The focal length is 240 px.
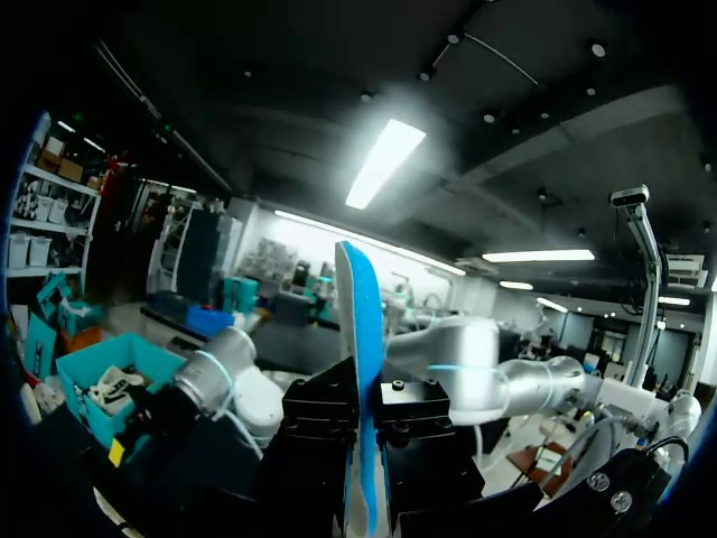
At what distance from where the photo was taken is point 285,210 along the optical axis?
4.96 m

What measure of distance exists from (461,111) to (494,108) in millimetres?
357

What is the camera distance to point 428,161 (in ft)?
9.08

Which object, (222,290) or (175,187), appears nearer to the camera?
(222,290)

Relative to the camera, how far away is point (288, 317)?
7.759 feet

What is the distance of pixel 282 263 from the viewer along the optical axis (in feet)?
16.31

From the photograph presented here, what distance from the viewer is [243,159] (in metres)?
4.02

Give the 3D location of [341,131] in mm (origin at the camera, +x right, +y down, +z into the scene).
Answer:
(-312, -1884, 2699)

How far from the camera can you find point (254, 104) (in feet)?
7.70

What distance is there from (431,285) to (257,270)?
4.07 m

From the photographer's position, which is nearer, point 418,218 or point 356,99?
point 356,99

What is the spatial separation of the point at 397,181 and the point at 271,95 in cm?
222.2

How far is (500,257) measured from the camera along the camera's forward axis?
393.0 cm

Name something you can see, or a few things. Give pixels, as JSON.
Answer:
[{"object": "insole", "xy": [361, 371]}]

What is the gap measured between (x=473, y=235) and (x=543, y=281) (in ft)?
9.57

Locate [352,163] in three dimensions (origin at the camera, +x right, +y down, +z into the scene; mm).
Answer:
(-195, -1743, 3399)

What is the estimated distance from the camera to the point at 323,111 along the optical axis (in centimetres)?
238.8

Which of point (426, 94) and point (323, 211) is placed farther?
point (323, 211)
